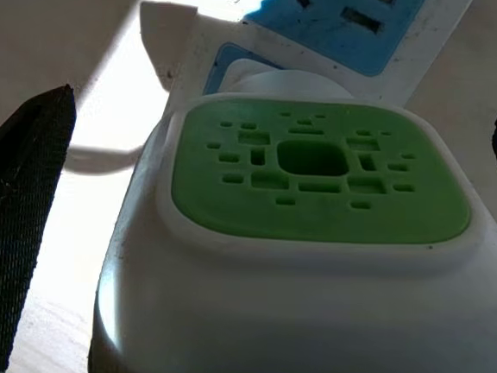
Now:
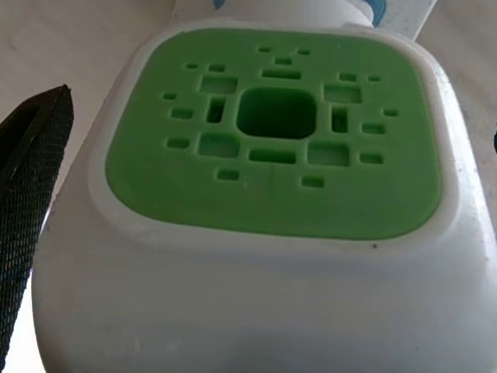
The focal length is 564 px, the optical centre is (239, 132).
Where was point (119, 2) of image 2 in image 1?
[9, 59]
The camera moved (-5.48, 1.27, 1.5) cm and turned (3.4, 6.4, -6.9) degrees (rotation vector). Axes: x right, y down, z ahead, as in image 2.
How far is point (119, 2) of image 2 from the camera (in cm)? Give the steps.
In image 1: (9, 59)
Lens distortion: small
Corrected for the turn = (9, 59) rotated by (-3.4, -6.4, 6.9) degrees = (-57, 58)
Disparity in x = -57 - 119 = -176 px
Pixels from centre = -57 - 239 = -296 px
Depth = (focal length * move right - pixels from centre * move ahead) / disparity = (564 * (-5.48) - (-296) * 1.5) / (-176) = (-3090.72 - (-444)) / (-176) = -2646.72 / (-176) = 15.0 cm
